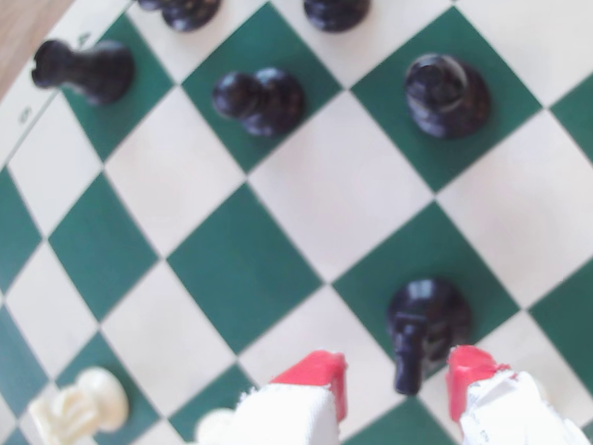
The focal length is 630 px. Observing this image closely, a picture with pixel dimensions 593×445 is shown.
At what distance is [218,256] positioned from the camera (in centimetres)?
17.8

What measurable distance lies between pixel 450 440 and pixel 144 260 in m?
0.105

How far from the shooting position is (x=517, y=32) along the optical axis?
14.8 cm

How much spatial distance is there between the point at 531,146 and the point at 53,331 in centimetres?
16.9

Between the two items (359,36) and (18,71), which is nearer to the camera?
(359,36)

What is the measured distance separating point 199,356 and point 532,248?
10.1 centimetres

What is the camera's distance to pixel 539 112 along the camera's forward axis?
147 millimetres

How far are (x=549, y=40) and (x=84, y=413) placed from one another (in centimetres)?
17.6

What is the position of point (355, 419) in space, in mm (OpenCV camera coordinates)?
(15, 55, 167)

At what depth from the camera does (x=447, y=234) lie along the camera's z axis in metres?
0.157

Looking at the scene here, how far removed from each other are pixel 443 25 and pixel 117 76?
0.099 m

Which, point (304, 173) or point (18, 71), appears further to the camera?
point (18, 71)

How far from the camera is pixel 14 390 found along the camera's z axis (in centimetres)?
21.4

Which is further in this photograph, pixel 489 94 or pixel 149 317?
pixel 149 317

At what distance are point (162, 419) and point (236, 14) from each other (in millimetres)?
128

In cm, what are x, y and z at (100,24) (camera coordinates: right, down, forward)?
(-7.0, -6.7, 19.0)

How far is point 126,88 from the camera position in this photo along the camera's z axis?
18.6 cm

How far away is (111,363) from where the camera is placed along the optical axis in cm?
19.4

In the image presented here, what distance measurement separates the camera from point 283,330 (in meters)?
0.172

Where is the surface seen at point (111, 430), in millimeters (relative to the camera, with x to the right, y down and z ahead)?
(-68, 72, 197)

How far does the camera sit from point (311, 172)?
0.168 metres
